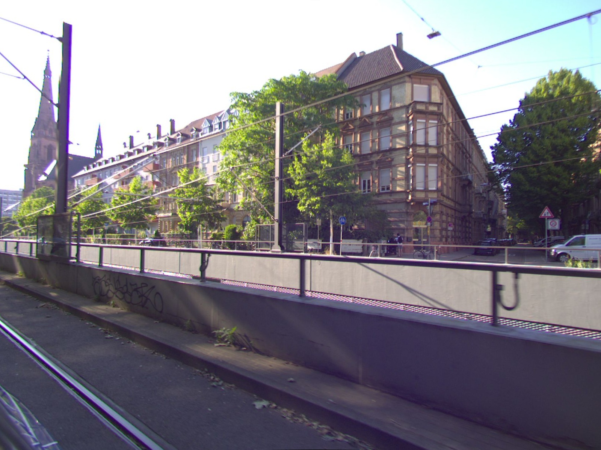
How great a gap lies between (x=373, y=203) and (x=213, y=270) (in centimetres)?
1936

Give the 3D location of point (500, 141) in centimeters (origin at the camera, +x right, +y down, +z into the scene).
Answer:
(2134, -864, 3898)

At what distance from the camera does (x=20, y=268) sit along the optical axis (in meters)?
12.4

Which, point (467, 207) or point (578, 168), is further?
point (467, 207)

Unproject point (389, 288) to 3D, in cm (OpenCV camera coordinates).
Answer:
(288, 201, 1200)

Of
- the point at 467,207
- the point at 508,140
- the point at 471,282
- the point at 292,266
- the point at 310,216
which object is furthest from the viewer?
the point at 467,207

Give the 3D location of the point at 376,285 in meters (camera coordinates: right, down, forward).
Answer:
(2.54, 1.98, 12.39)

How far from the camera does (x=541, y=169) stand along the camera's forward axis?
1373 inches

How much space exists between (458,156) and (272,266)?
35.9m

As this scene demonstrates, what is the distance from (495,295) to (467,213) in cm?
3751

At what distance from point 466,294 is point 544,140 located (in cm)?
3224

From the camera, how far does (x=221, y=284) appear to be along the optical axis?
1850 cm

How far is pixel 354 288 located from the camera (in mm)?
12993

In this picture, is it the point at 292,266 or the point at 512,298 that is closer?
the point at 512,298

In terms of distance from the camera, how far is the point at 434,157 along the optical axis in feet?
104

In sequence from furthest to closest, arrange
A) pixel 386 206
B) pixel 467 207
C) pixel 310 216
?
pixel 467 207 → pixel 386 206 → pixel 310 216

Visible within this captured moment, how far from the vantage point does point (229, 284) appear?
1801 centimetres

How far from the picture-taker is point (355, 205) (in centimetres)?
2604

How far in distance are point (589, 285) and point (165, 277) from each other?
20.2m

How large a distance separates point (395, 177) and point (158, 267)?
20.9 meters

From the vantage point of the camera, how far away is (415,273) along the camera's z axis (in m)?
11.4

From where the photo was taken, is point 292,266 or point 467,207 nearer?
point 292,266

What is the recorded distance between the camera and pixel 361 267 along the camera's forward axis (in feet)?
41.9
